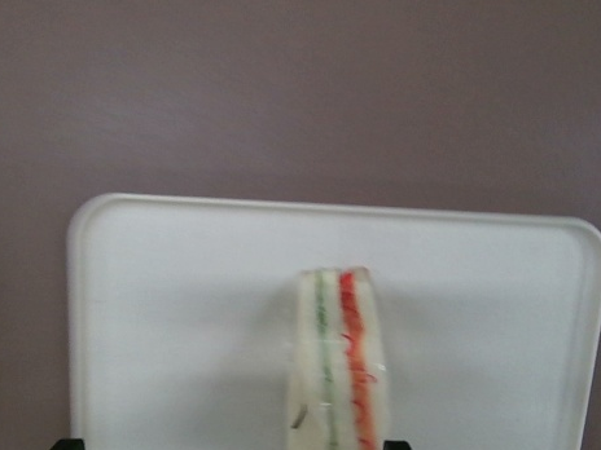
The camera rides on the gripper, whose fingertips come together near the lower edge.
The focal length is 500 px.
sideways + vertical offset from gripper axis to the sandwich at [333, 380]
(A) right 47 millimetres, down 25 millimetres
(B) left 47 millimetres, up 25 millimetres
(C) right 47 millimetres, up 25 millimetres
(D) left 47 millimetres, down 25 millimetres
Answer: A
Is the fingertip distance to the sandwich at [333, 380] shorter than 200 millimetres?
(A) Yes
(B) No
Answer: A
